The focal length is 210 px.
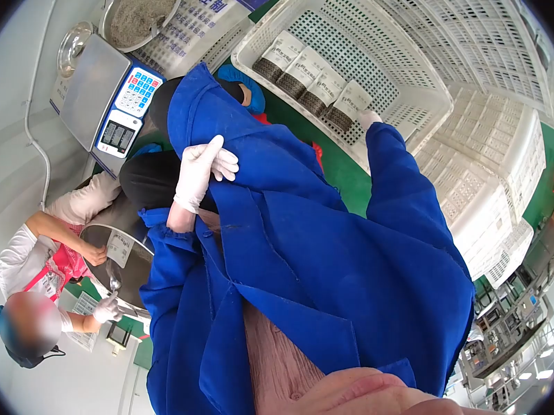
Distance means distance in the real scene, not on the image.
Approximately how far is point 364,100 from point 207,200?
30.43 inches

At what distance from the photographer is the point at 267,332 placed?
0.213 meters

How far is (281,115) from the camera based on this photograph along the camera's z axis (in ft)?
3.097

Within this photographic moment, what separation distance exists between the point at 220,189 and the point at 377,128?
415 mm

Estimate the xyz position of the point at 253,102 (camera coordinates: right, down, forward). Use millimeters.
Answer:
(-83, -385, 708)

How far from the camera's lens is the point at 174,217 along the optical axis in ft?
1.114

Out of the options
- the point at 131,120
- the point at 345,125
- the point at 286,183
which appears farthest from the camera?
the point at 345,125

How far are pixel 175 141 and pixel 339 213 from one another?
0.326 m

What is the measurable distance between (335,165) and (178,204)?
2.730ft

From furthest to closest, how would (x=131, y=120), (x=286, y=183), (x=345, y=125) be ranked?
1. (x=345, y=125)
2. (x=131, y=120)
3. (x=286, y=183)

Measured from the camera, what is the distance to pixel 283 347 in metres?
0.186

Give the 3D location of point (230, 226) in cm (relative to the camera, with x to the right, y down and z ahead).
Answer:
(-7.8, 3.1, 34.9)

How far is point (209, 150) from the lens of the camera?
317 millimetres

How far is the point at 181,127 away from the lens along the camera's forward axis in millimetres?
338

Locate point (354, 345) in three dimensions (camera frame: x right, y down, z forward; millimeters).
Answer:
(63, 112, 137)

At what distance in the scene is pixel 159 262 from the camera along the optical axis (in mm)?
342

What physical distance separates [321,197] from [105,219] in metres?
0.676

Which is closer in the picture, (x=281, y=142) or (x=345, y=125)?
(x=281, y=142)

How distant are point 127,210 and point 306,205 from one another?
0.634 m

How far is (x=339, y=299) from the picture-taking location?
0.210 m

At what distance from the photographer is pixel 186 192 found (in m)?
0.332
